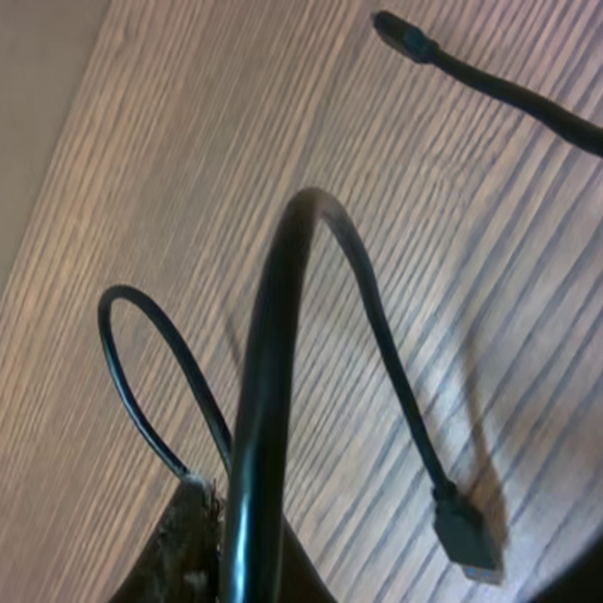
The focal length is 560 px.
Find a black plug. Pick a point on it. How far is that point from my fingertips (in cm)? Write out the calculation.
Where the fingertips would meet: at (237, 509), depth ≈ 9.5 cm
Black plug: at (461, 530), depth ≈ 19.8 cm
Forward = object depth − fingertip depth = 19.8 − 9.5 = 10.3 cm
Right of the fingertips ≈ 8.0 cm
Down from the fingertips ≈ 4.6 cm
Total distance = √(forward² + right² + down²) = √(10.3² + 8.0² + 4.6²) = 13.8 cm
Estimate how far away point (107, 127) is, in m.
0.316
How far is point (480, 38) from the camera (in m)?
0.206
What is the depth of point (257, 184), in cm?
25.7
